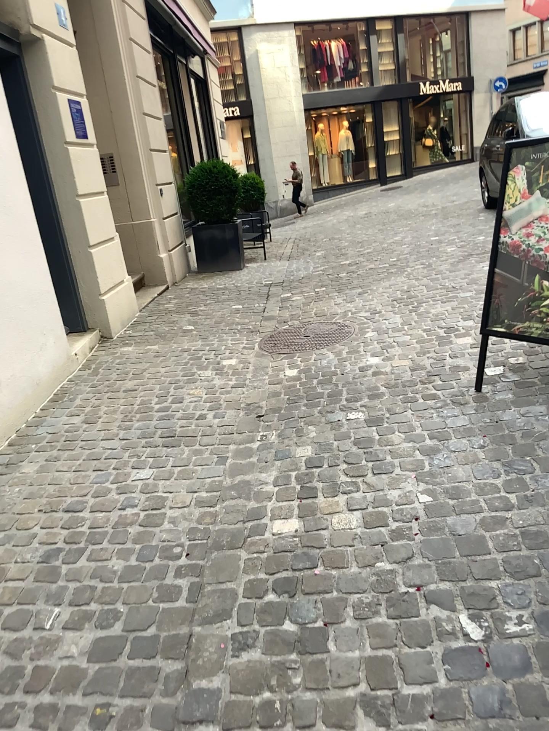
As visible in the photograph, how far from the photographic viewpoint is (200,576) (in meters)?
2.05

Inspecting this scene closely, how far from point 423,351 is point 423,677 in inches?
87.0

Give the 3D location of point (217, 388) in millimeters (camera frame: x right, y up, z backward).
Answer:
(-328, -181, -3564)

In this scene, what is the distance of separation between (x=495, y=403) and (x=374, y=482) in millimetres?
788

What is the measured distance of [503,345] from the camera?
11.1 ft

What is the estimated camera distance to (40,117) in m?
4.18

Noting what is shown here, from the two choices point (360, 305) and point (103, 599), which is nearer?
point (103, 599)

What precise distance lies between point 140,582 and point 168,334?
2845 mm

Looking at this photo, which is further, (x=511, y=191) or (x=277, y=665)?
(x=511, y=191)

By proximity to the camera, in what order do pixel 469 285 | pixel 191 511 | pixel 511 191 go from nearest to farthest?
pixel 191 511, pixel 511 191, pixel 469 285

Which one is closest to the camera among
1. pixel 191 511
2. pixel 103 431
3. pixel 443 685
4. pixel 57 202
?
pixel 443 685

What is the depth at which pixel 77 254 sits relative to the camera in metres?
4.61

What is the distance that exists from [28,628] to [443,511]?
1.41 meters

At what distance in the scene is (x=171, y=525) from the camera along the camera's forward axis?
2326 mm

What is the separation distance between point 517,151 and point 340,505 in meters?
1.75

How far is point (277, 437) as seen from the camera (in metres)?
2.88

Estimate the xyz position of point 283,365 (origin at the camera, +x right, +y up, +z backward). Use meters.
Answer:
(0.06, -0.05, -3.77)

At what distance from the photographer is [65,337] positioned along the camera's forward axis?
14.3 ft

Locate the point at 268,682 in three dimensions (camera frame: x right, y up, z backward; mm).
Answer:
(-12, -881, -1646)

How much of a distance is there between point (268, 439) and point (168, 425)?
0.60 meters

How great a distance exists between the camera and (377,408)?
2951mm

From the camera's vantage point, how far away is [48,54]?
428cm

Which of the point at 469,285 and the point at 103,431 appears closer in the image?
the point at 103,431
